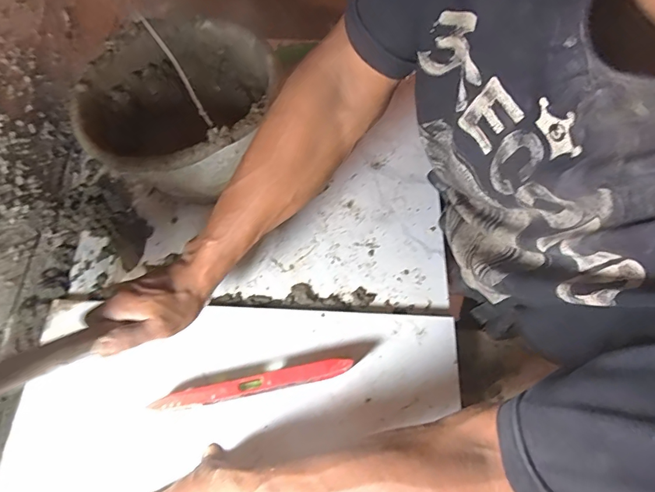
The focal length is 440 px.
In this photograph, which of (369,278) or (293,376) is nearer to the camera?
(293,376)

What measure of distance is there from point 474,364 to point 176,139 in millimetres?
491

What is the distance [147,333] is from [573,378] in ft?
1.133

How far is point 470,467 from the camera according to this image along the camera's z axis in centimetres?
24.9

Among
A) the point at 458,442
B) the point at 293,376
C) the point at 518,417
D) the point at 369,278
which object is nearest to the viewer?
the point at 518,417

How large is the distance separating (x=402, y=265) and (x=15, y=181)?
0.487 meters

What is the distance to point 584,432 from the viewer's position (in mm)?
199

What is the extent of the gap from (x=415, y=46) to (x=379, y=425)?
0.383 metres

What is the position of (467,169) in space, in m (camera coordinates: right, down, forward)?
(0.113, -0.061, 0.354)

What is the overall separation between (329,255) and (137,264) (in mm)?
256

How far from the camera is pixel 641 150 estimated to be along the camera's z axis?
20.2 cm

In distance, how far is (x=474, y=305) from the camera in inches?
22.08

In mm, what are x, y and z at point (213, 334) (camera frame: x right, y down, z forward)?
(-137, 107, 526)

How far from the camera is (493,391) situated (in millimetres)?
530

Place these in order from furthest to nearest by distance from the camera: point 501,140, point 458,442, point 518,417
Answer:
point 501,140 > point 458,442 > point 518,417

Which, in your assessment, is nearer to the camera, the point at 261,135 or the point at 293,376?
the point at 261,135

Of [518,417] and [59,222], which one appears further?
[59,222]

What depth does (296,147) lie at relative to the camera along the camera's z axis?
0.385 metres

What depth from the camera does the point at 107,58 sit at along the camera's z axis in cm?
53.4

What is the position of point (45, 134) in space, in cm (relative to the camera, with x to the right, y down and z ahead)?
(-36.7, -14.5, 57.0)

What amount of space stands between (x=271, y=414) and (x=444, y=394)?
196 mm

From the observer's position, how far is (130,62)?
1.819ft

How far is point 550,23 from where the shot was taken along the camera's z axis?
233 millimetres
